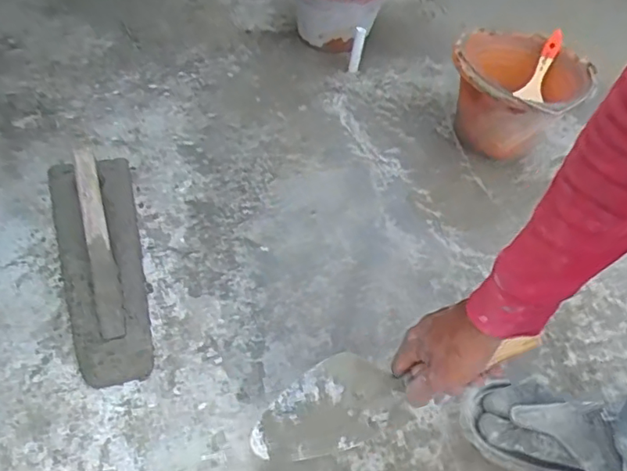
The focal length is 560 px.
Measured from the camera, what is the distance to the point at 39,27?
1.207m

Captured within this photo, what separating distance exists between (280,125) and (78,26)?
20.87 inches

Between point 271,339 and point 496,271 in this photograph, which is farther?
point 271,339

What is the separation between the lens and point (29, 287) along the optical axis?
75.9cm

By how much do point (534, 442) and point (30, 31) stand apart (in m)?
1.219

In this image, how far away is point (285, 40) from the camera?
133.7 centimetres

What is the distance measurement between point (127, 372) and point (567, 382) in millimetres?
571

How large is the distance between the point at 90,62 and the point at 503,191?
2.821 ft

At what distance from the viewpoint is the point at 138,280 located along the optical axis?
2.568 ft

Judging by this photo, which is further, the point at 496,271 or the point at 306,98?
the point at 306,98

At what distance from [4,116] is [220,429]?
71.3 cm

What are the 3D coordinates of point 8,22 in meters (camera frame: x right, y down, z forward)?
(-0.630, -0.441, 1.164)

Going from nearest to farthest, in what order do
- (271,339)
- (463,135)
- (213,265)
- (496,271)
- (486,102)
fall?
(496,271), (271,339), (213,265), (486,102), (463,135)

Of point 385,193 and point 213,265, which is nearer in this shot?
point 213,265

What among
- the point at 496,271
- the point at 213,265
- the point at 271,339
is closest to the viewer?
the point at 496,271

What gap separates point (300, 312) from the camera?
2.567 feet

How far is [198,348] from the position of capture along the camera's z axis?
2.373 ft

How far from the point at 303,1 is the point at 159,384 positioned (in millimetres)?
828

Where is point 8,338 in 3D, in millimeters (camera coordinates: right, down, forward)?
(-383, 129, 704)

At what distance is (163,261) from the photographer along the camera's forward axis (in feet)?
2.685

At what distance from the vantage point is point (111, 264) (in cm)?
77.1

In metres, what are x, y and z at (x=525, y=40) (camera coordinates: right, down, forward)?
(0.414, -0.381, 1.103)

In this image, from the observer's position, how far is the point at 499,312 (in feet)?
1.487
